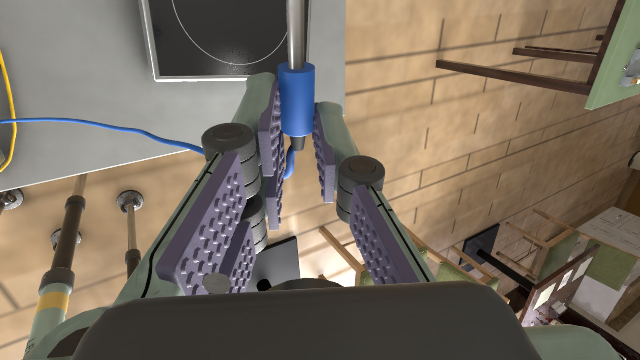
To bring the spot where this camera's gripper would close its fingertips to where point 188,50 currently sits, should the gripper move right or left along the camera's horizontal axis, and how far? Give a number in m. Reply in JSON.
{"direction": "left", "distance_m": 0.172}

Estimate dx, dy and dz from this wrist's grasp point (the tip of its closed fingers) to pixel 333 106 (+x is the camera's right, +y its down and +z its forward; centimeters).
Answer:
(1.5, -1.5, 0.3)

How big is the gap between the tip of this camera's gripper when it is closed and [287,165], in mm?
23

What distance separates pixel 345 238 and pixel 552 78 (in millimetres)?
1405

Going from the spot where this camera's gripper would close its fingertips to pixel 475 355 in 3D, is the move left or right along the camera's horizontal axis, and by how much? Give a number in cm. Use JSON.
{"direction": "right", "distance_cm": 1.9}

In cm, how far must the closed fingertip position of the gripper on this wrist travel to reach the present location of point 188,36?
38.5

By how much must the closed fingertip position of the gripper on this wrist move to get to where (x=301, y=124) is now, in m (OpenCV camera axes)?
(0.001, -0.007, 0.002)

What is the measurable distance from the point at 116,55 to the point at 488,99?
237.1 cm

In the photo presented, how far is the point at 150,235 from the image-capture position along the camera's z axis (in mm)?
1444

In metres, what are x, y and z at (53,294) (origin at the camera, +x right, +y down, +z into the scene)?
(-0.492, 0.211, 0.581)

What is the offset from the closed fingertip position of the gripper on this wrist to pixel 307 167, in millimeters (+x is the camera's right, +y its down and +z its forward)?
(-59, -52, 1588)

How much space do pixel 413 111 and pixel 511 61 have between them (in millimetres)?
904

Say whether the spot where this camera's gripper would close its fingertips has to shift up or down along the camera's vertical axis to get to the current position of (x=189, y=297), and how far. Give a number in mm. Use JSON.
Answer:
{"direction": "down", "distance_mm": 25}

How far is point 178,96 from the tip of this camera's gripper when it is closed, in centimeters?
47.4

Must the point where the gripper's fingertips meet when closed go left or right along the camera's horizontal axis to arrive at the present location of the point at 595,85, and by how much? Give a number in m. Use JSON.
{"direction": "right", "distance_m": 1.058}

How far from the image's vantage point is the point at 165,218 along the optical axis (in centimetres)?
144.5

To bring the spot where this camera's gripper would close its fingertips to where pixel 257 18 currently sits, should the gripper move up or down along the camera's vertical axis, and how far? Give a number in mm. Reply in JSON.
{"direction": "up", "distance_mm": 220}

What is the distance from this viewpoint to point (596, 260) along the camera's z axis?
3030 millimetres

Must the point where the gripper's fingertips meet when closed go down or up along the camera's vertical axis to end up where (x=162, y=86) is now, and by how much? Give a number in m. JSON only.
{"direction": "up", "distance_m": 0.135}

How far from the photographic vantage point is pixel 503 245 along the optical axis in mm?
3494
